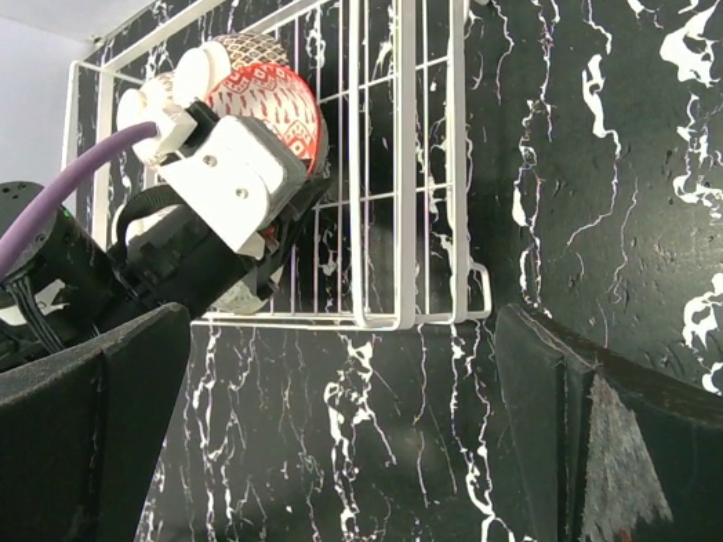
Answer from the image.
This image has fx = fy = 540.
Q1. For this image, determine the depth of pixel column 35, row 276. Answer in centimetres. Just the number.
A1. 22.7

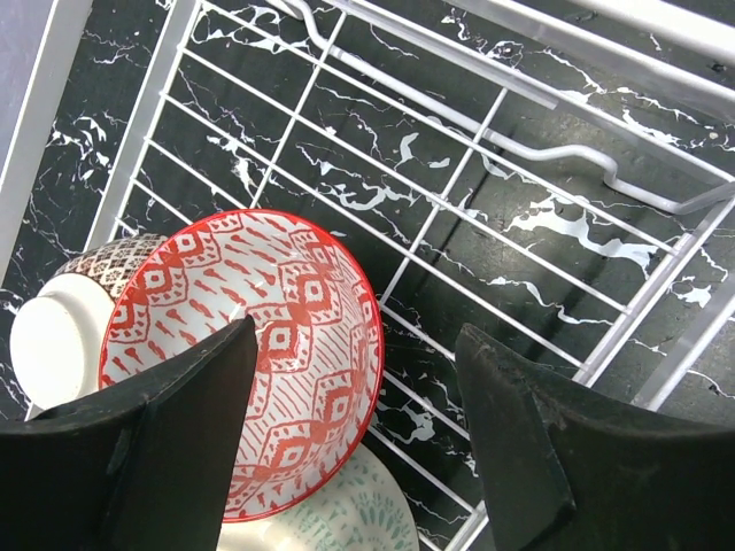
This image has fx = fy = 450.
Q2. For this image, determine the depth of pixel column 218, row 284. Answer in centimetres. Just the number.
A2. 21.3

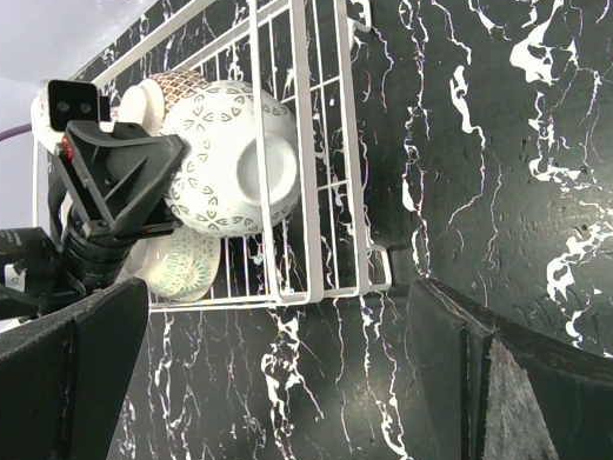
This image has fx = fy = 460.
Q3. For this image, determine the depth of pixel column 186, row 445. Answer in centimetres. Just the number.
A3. 56.0

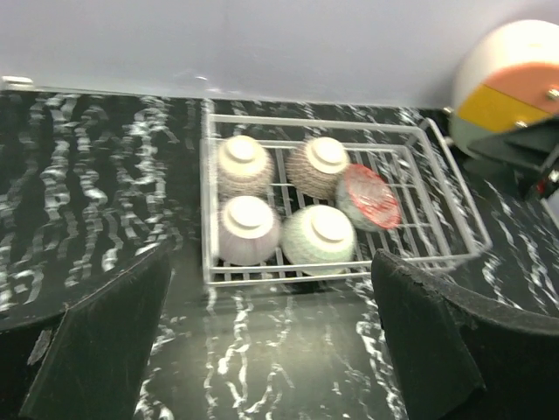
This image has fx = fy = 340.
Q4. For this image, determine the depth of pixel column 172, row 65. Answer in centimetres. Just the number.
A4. 65.6

